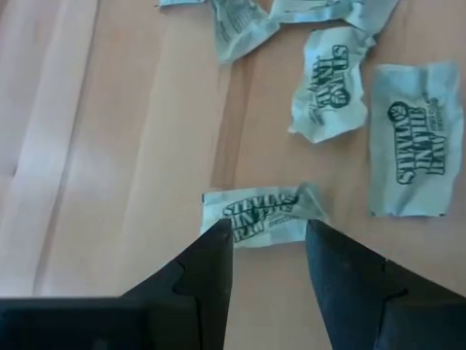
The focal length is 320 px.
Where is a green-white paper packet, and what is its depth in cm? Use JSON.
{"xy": [416, 113], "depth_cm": 11.6}
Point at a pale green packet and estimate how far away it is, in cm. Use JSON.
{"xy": [270, 212], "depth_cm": 12.5}
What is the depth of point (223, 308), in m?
0.086
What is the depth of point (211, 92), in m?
0.153
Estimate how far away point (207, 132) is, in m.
0.150
